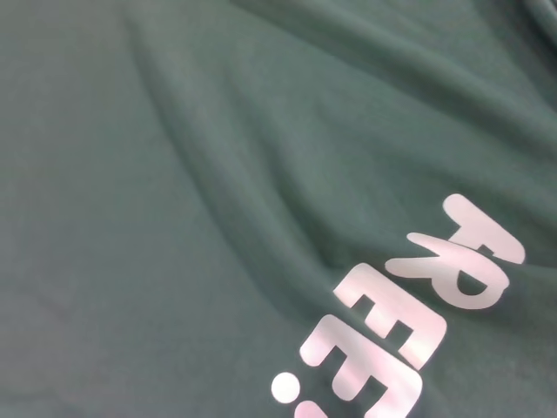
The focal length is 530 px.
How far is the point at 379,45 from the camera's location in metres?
0.29

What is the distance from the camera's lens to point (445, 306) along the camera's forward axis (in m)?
0.25

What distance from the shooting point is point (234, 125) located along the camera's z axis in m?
0.29

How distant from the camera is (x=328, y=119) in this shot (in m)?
0.29

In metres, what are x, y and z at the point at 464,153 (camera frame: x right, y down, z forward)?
(0.099, -0.031, 0.276)

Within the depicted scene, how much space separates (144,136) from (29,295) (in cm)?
10.1

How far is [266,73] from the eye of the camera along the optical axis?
29.8cm

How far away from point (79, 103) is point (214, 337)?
0.15 m

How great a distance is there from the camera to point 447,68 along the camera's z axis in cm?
28.2

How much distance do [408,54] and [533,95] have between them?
6.9 cm

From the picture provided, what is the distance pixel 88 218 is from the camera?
28.1 cm

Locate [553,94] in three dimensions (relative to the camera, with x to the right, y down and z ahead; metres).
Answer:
(0.148, -0.062, 0.282)

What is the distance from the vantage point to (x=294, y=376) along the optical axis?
25.1 centimetres

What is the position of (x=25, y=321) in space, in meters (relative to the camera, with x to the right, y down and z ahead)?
(-0.123, 0.054, 0.265)

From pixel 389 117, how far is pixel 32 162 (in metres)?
0.19

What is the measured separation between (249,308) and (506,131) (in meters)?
0.16

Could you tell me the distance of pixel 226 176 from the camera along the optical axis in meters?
0.28

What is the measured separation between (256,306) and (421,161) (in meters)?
0.11
